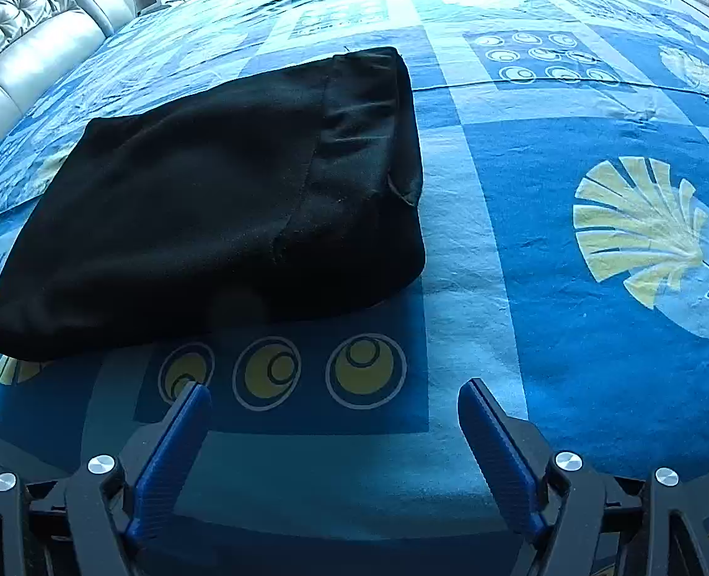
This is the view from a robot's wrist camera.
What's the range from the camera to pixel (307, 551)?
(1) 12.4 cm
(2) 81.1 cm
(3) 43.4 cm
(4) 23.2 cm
1
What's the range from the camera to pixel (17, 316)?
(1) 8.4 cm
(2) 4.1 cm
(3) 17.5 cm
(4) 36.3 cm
3
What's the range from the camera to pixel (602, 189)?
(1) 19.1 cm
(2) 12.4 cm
1
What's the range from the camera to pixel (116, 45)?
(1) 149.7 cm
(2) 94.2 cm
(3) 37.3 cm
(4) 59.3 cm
2
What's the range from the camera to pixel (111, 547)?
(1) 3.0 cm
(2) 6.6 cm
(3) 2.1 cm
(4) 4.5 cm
4
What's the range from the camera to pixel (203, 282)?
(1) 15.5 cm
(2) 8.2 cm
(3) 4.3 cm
1
